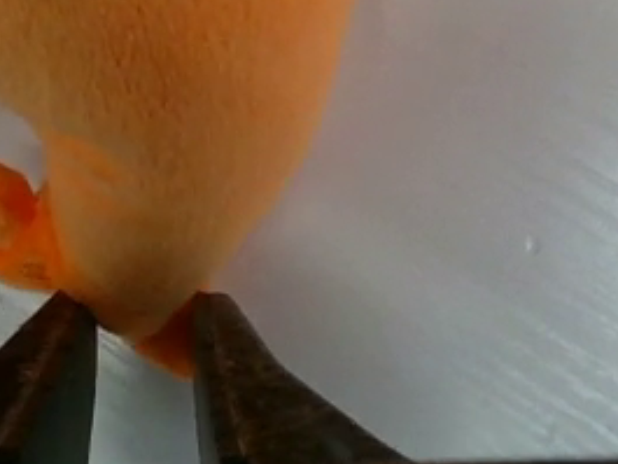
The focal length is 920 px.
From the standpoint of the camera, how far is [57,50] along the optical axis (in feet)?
0.323

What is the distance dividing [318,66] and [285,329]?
5.5cm

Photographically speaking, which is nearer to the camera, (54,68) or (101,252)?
(54,68)

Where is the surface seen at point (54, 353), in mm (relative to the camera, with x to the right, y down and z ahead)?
(-34, 16, 118)

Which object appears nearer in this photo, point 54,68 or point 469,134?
point 54,68

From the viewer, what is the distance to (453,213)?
153mm

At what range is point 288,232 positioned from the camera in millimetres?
155

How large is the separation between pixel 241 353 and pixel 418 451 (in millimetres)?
57

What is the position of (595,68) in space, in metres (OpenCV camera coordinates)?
(0.044, -0.025, 0.148)

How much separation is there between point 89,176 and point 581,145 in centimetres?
7.9

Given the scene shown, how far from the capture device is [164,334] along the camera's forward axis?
14.9cm

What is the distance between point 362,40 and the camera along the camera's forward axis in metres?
0.150

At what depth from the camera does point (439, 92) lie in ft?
0.492

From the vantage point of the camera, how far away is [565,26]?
0.147 metres

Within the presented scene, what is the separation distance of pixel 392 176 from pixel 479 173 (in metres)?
0.014

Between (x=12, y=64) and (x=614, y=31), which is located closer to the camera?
(x=12, y=64)

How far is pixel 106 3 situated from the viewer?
0.314 ft

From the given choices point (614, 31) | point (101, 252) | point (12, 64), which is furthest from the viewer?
point (614, 31)

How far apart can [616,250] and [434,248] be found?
0.091 feet

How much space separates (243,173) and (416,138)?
0.042 m

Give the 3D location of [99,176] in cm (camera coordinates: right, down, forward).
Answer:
(-2.7, -0.7, 11.4)

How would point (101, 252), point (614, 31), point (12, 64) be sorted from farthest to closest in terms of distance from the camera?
point (614, 31) > point (101, 252) > point (12, 64)

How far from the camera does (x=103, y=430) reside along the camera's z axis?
0.164m
